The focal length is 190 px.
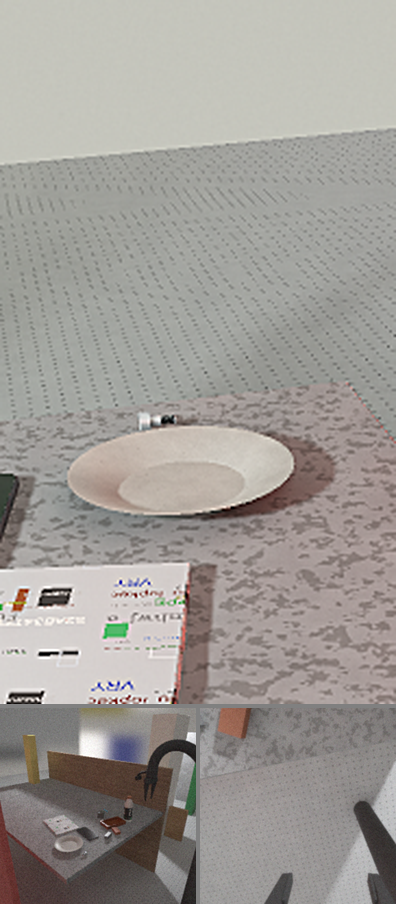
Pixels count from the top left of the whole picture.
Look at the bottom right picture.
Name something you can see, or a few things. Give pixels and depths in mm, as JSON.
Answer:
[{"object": "block", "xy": [235, 712], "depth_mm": 284}]

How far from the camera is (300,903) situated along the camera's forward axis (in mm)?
1205

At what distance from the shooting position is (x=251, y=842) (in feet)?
3.577

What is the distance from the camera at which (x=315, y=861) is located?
1.092m

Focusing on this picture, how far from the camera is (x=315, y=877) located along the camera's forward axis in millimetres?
1128

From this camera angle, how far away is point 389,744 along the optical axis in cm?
82.7

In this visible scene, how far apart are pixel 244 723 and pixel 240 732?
0.60 inches

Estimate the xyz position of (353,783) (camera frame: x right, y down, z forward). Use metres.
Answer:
(0.273, -0.108, 0.912)

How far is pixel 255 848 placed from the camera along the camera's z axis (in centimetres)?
110.3

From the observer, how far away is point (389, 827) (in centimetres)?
96.9

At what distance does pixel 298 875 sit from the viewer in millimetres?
1134

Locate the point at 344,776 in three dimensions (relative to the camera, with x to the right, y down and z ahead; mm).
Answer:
(226, -143, 905)
